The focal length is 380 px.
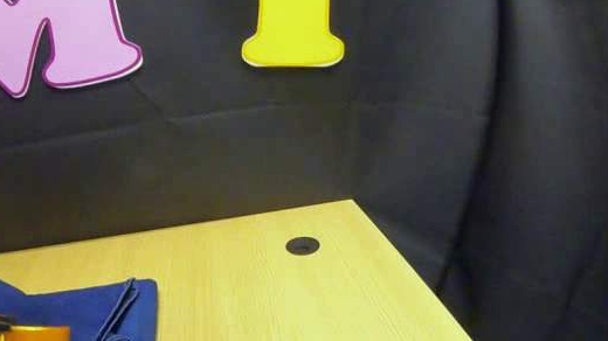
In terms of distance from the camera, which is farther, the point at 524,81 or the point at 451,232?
the point at 451,232

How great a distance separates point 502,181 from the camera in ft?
2.154

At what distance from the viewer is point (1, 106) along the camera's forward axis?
44.6 cm

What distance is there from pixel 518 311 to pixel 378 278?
37.1 centimetres

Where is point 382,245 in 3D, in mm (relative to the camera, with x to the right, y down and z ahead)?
(135, 139, 607)

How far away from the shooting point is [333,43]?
58.1 cm

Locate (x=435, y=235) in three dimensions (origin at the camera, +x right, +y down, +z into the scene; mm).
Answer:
(304, 156, 808)

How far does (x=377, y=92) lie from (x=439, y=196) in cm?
31.9

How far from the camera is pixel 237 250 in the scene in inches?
23.71

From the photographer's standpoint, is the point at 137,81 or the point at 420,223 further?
the point at 420,223

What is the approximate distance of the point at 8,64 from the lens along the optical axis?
41.6 cm

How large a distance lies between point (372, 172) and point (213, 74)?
0.372 metres

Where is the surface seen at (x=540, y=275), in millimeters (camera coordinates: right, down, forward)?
(465, 198, 591)

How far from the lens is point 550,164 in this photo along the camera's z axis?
0.573m

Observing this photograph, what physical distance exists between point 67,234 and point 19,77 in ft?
1.172

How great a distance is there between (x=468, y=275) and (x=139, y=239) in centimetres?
68.2

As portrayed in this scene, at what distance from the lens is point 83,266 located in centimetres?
55.6

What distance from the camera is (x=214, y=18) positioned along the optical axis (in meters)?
0.506

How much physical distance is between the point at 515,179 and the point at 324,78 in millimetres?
403

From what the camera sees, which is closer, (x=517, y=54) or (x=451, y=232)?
(x=517, y=54)

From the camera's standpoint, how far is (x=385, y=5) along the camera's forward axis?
22.42 inches
